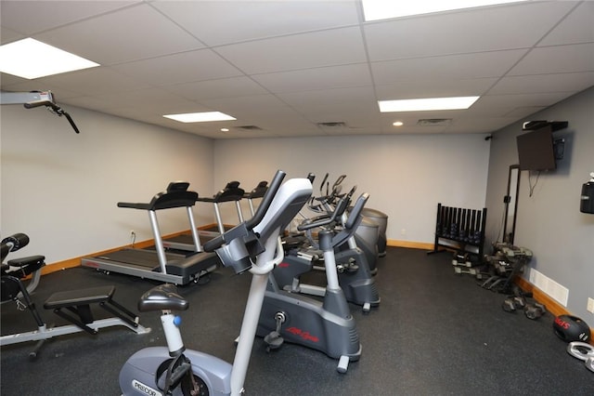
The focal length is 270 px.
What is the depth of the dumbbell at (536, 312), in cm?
278.3
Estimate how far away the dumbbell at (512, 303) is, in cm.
296.7
